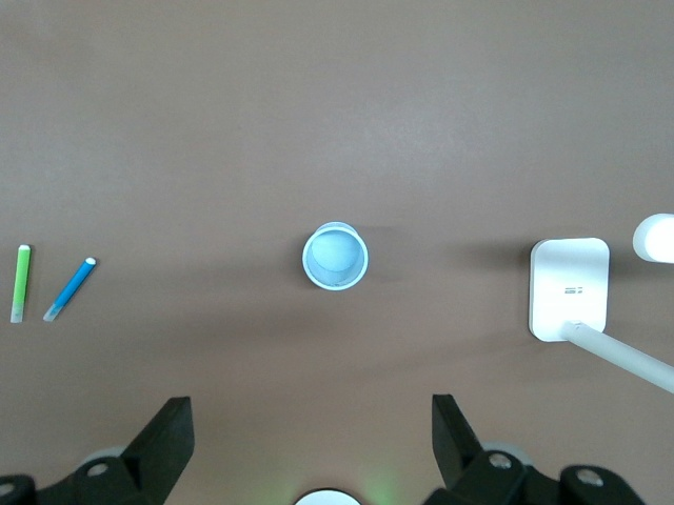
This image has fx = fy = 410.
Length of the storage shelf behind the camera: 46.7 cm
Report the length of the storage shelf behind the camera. 46.7 cm
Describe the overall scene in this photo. A plain brownish-grey surface holds a green marker and a blue marker on the left, a light blue cup near the middle, and a white lamp-like object with a rounded base and a pale arm on the right. Two black gripper fingers reach in from the bottom edge, with part of a white round object between them.
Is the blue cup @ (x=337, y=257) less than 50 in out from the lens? yes
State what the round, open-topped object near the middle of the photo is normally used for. Holding drinks
